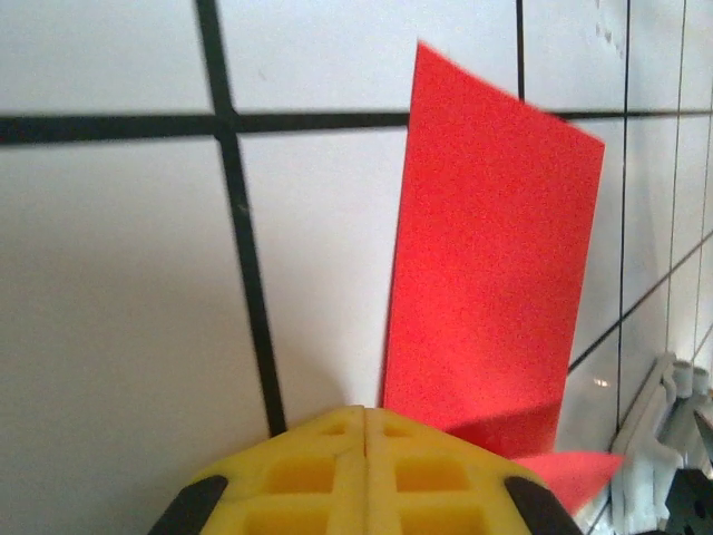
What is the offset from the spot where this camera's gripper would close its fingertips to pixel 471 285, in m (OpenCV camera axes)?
(0.031, -0.030, 0.030)

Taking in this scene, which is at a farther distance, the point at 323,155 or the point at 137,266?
the point at 323,155

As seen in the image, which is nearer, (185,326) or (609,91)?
(185,326)

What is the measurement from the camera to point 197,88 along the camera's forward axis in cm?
6.7

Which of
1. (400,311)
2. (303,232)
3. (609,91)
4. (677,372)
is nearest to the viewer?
(303,232)

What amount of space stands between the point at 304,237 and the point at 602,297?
17.0 cm

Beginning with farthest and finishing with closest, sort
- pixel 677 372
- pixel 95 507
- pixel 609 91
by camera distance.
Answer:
1. pixel 677 372
2. pixel 609 91
3. pixel 95 507

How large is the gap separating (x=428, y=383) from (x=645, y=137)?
0.643 ft

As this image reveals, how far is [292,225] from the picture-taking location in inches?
3.19

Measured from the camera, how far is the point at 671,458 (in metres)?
0.225

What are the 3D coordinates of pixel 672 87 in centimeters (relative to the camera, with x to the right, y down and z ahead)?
(18.2, -10.5, 25.0)

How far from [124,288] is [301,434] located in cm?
3.9

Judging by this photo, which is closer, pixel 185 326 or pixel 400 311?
pixel 185 326

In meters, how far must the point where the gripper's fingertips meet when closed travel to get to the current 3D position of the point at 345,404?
0.006

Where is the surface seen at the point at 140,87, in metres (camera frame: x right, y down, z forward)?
(-0.030, -0.026, 0.061)

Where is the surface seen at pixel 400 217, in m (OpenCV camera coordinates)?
(0.010, -0.012, 0.101)

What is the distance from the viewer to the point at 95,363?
0.061 m

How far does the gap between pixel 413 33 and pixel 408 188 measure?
3.4 cm

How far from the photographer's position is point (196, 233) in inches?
2.71

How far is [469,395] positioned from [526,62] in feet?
0.334

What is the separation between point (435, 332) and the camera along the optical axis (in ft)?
0.373

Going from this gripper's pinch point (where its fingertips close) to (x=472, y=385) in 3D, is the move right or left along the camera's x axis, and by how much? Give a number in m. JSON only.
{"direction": "right", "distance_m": 0.033}

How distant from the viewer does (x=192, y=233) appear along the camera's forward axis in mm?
68

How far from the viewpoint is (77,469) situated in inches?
2.37

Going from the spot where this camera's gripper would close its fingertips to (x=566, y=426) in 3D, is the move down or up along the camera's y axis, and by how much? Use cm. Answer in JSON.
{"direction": "down", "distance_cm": 3.2}

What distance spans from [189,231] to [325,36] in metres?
0.045

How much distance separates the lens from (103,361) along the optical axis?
0.061 metres
